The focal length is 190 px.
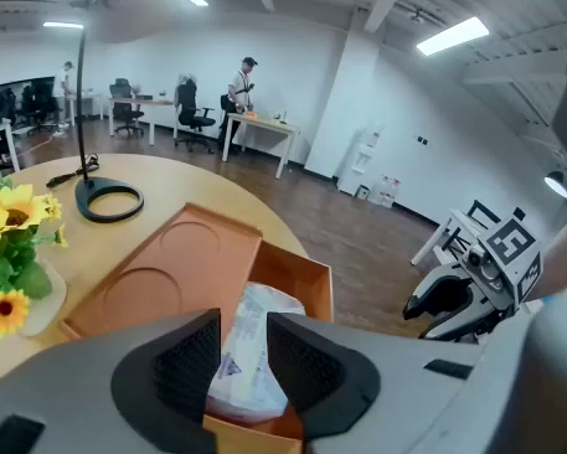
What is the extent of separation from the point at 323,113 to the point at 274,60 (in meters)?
1.322

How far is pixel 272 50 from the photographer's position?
2.573 m

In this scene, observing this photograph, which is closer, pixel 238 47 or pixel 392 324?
pixel 392 324

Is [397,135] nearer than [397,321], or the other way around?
[397,321]

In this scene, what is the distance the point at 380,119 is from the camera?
2992 millimetres

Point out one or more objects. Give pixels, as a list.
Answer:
- packet (258, 315)

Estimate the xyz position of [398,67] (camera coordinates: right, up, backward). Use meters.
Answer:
(2.185, 2.753, -2.505)

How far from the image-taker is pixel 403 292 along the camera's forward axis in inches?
66.75

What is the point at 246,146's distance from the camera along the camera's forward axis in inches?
137.00

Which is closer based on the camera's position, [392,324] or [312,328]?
[312,328]

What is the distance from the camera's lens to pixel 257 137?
11.049 feet

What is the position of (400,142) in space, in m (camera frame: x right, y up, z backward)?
(2.226, 1.535, -3.123)

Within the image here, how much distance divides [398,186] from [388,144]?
0.866m

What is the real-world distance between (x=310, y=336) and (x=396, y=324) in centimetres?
174.5

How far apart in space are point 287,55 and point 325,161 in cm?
210.0

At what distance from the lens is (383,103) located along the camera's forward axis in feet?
9.366

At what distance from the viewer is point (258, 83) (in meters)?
2.892

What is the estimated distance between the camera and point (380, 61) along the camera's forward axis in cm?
249.1
